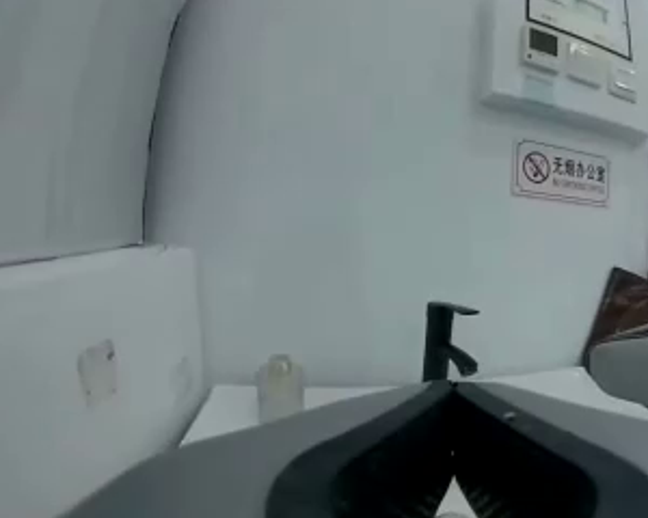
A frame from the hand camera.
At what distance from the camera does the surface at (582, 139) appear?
The camera is 19.3 inches from the surface at (582, 139).
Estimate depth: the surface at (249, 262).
The depth is 21.7 inches.
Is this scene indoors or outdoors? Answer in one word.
Indoors
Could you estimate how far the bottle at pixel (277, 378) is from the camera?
Depth: 18.0 inches.
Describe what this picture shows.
A dark gripper reaches toward a white surface holding a black faucet-like object and a pale translucent bottle, with a no-smoking sign and a panel on the wall behind.
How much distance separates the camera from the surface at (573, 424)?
Estimated at 2.4 inches.
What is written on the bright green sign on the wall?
The sign on the wall isn't bright green; it is whitish with dark Chinese text that reads 无烟办公室.
